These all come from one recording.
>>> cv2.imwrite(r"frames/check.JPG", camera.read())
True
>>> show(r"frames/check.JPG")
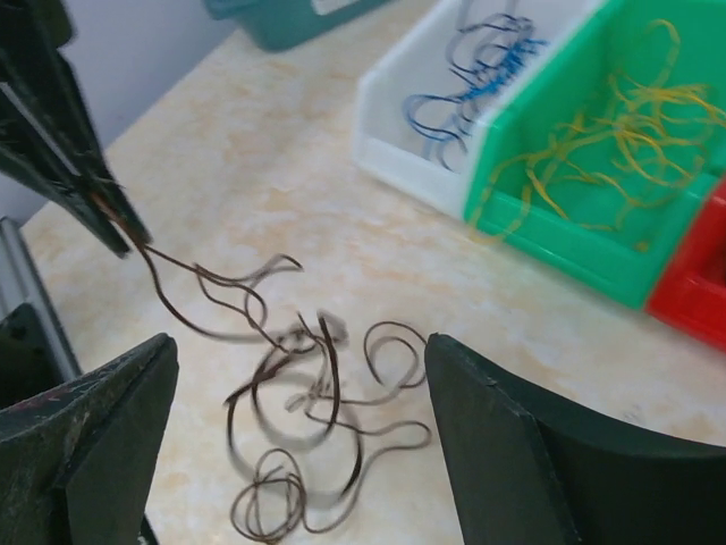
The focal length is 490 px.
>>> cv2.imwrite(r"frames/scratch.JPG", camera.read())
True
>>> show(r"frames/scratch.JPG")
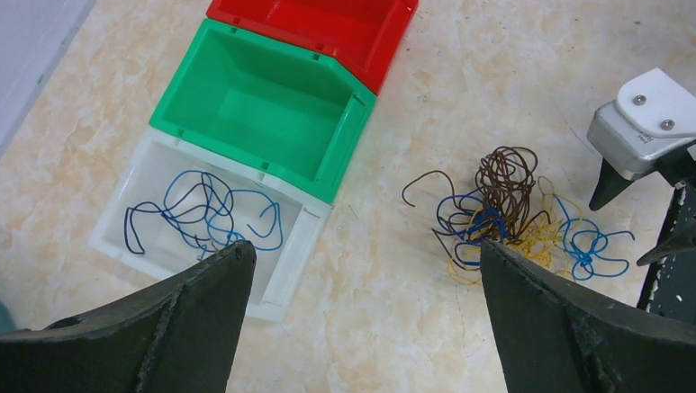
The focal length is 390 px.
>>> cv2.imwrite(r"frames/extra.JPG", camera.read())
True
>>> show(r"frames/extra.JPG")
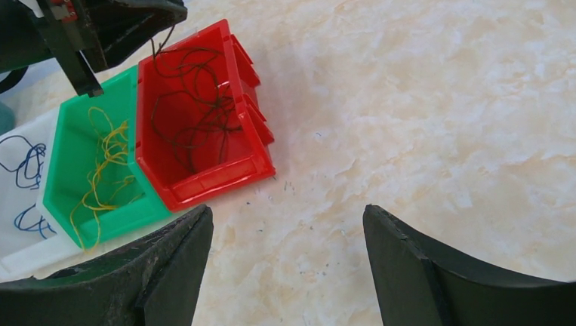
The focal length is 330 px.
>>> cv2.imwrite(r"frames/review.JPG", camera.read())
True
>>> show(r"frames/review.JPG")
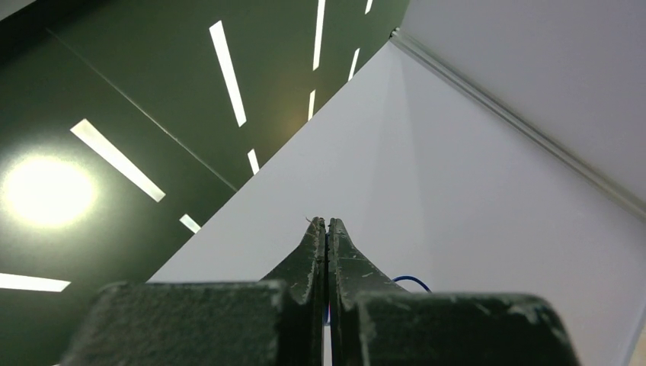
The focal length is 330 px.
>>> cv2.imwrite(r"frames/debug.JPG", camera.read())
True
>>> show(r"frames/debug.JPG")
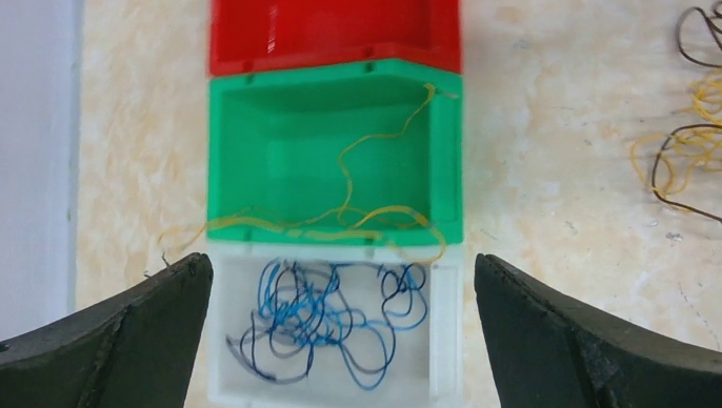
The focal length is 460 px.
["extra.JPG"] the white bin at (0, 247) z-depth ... 15.6 inches.
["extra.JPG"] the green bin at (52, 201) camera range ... 13.7 inches.
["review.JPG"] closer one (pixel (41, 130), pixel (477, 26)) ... Pixel (477, 26).
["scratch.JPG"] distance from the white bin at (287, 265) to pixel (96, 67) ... 14.1 inches.
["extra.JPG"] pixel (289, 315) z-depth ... 11.1 inches.
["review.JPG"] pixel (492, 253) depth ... 32.2 inches.
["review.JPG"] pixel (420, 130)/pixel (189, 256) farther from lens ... Pixel (420, 130).
